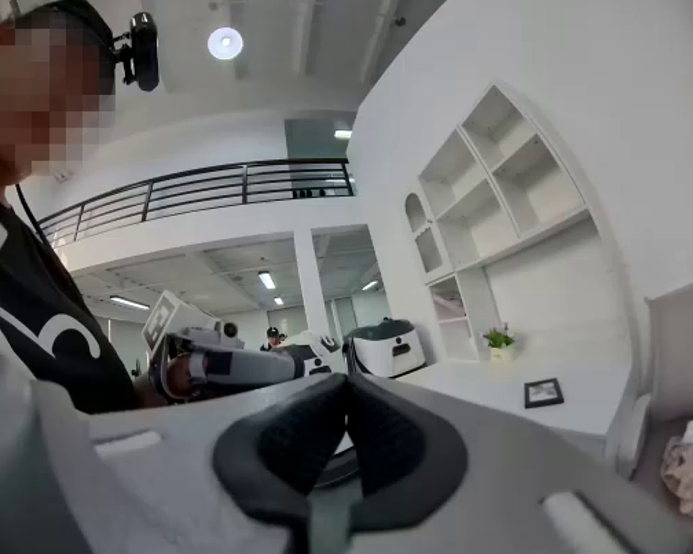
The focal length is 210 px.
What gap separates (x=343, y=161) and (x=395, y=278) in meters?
2.189

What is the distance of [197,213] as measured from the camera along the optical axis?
79.41 inches

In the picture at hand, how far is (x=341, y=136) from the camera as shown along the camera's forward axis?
3590 millimetres

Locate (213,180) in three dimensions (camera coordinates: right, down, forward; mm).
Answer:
(-1837, -1326, 2418)

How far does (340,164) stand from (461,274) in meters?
2.826

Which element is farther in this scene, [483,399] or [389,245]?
[389,245]

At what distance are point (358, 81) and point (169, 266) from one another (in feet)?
15.288

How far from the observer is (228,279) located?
3449 millimetres

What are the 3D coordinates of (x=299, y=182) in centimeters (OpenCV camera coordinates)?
(-70.0, -139.7, 284.2)

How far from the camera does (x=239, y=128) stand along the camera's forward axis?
2.904 meters

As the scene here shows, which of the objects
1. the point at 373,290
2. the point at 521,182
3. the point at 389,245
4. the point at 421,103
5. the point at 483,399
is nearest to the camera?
the point at 483,399

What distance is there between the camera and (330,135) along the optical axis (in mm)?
3676

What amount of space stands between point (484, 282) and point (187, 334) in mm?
1371

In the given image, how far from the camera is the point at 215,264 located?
315.2 cm

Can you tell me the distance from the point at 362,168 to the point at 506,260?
7.327 ft

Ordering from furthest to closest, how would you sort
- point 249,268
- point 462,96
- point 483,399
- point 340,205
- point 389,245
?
point 249,268 → point 340,205 → point 389,245 → point 462,96 → point 483,399

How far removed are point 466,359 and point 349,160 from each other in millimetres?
3072

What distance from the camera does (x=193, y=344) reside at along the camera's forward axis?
15.3 centimetres

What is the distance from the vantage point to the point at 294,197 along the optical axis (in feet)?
9.133

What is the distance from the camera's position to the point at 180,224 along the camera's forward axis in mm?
1928

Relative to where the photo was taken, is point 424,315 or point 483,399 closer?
point 483,399

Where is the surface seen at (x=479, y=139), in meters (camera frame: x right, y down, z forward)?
(0.683, -0.704, 0.837)

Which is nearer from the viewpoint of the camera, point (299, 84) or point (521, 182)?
point (521, 182)
